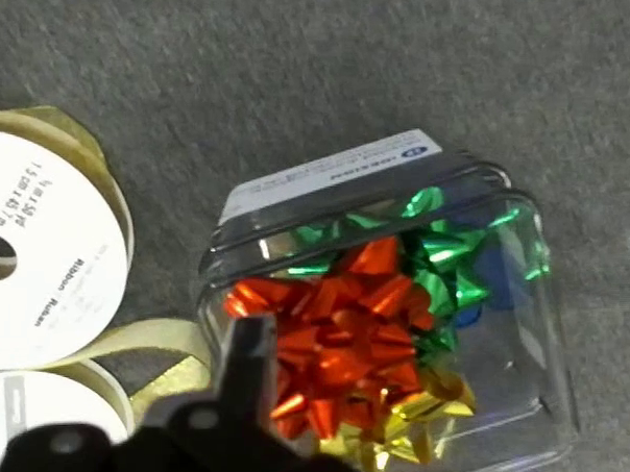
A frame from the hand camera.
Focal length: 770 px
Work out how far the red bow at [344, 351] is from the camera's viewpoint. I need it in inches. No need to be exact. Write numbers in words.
nine inches
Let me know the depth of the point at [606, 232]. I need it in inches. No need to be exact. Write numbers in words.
thirteen inches
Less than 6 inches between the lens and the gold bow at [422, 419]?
no
